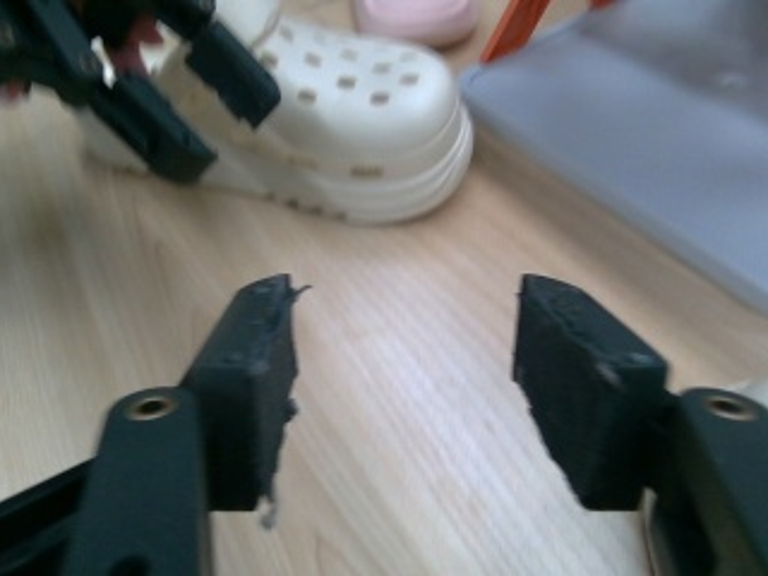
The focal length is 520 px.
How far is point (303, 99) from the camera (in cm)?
25.4
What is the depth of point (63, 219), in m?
0.316
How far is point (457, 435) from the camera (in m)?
0.213
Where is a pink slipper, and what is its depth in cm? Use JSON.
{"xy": [418, 30], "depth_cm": 36.6}
